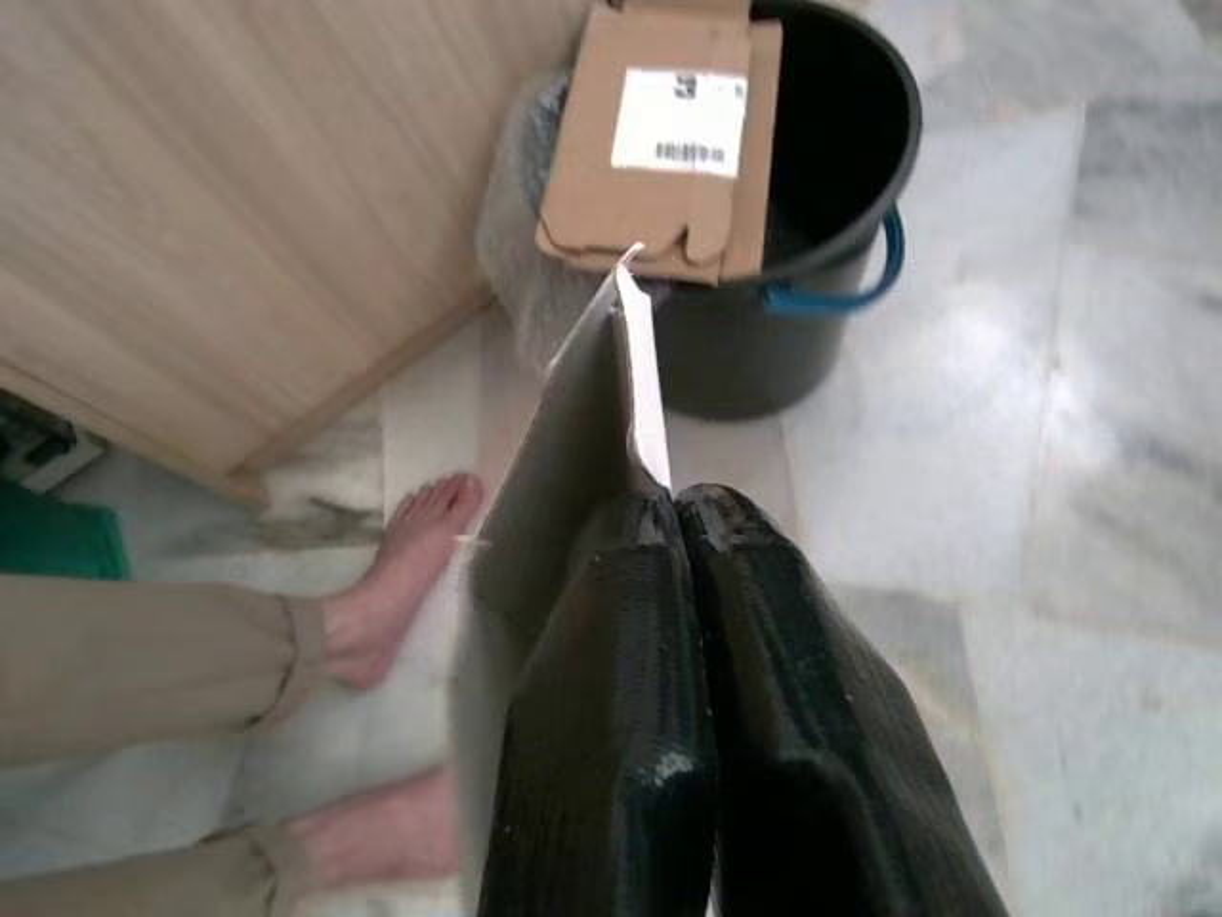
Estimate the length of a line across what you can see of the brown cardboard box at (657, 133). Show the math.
Actual size ≈ 15.9 cm
Edges: (564, 122), (770, 147)
Size in pixels = sqrt((770 - 564)^2 + (147 - 122)^2) = 208 px
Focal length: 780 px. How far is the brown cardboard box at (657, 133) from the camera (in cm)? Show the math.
Distance = focal length * actual size / size in pixels = 780 * 15.9 / 208 = 59.6 cm
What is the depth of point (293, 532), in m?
0.888
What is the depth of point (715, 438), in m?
0.811
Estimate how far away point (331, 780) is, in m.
0.781
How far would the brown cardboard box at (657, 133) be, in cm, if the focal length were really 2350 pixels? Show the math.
Distance = focal length * actual size / size in pixels = 2350 * 15.9 / 208 = 179.6 cm
